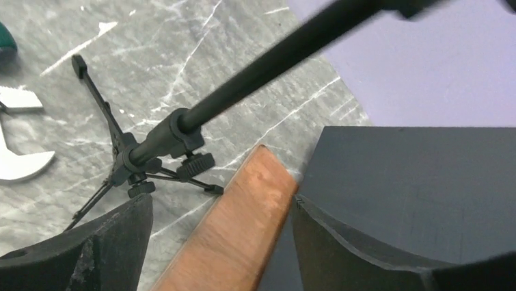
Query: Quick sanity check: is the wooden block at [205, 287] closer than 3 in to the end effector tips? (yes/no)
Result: No
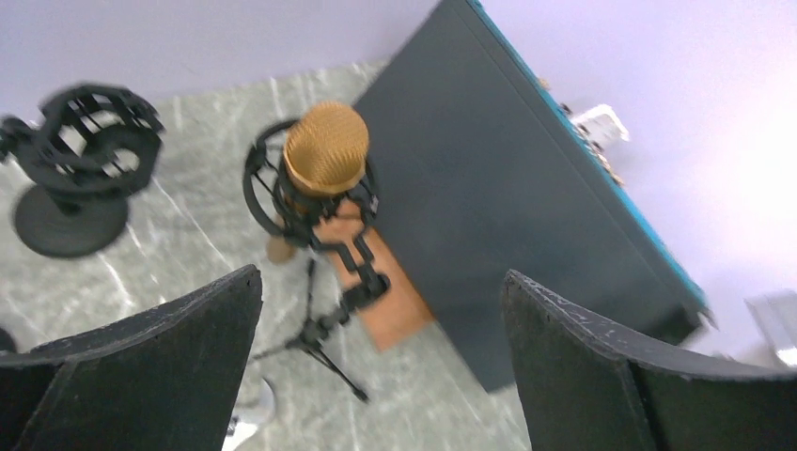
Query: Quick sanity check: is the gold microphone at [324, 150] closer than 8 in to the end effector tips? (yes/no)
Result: Yes
